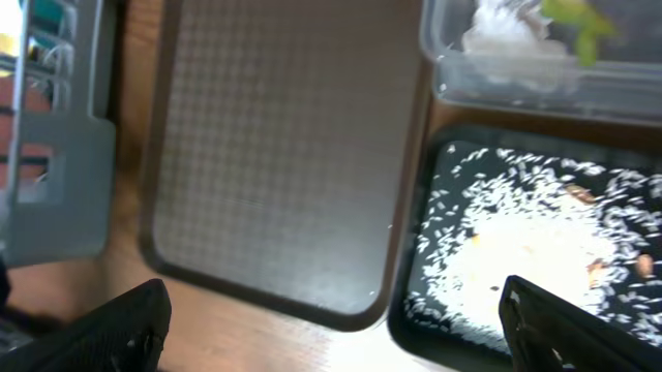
Given the gripper's current pointing direction, how far ahead of the fingertips is the black tray at (447,350)?
1. 6 cm 2. 13 cm
Answer: 2
Check the wrist cam and decide if the hand goes up or down to aim at the black tray at (447,350).
1. down 2. up
Answer: 1
distance left right from fingers to the black tray at (447,350)?
1. right by 10 cm 2. left by 10 cm
Answer: 1
